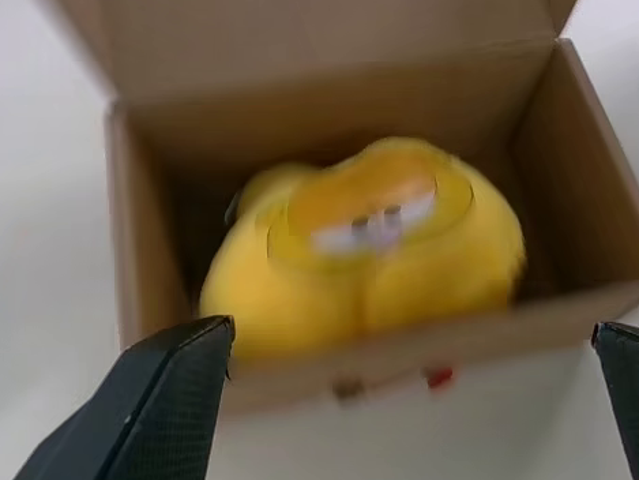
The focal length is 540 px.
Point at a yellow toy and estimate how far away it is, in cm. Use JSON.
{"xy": [383, 240], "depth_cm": 16.7}
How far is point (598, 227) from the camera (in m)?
0.187
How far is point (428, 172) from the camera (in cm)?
17.7
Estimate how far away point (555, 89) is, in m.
0.199
